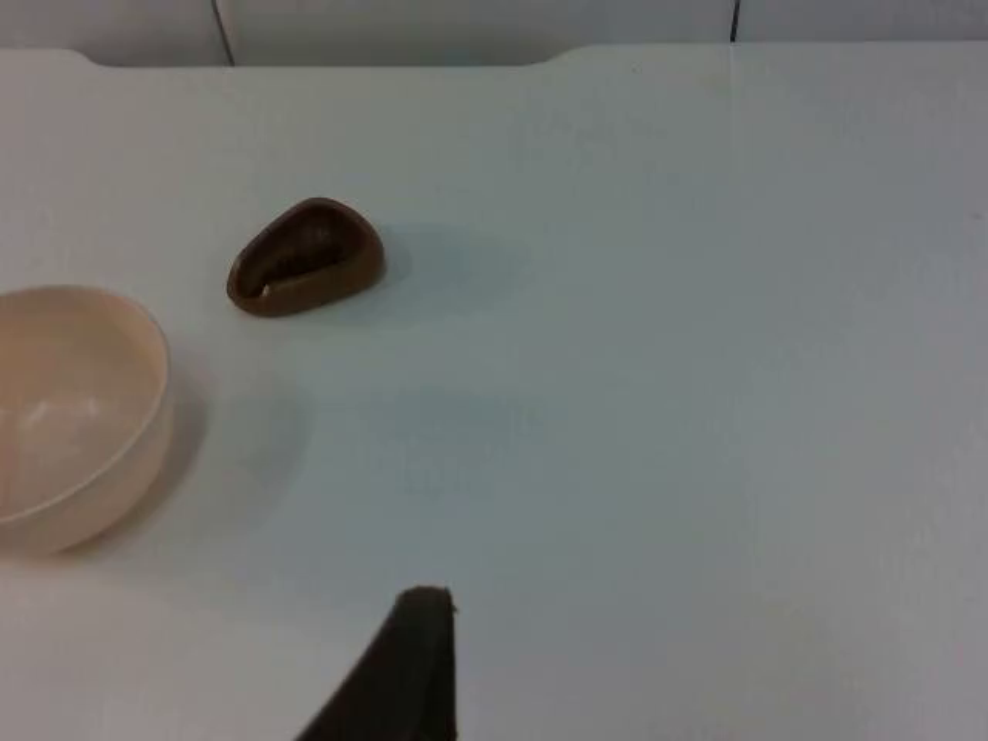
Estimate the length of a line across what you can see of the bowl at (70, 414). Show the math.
True size ≈ 13.0 cm
Edges: (87, 287), (87, 541)
Size in the image = 541 - 287 = 254 px
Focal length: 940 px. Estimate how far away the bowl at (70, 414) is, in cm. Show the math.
Depth = focal length · true size / size in the image = 940 · 13.0 / 254 = 48.1 cm
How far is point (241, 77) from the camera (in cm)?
73.1
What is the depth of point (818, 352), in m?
0.515
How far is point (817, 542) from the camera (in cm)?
43.9
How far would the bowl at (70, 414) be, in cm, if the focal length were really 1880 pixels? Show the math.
Depth = focal length · true size / size in the image = 1880 · 13.0 / 254 = 96.2 cm
